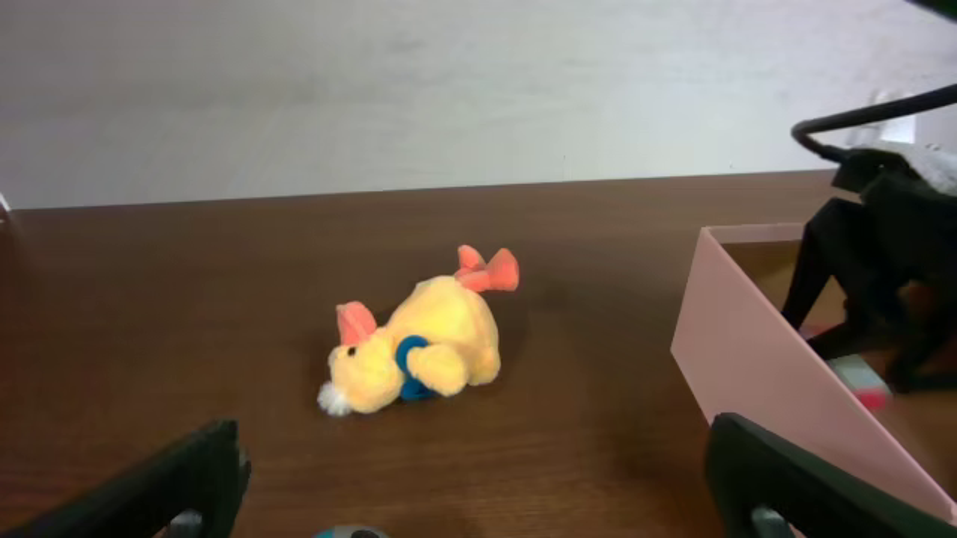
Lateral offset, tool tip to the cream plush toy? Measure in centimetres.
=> Left by 4.1 centimeters
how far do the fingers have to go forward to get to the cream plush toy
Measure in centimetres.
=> About 17.2 centimeters
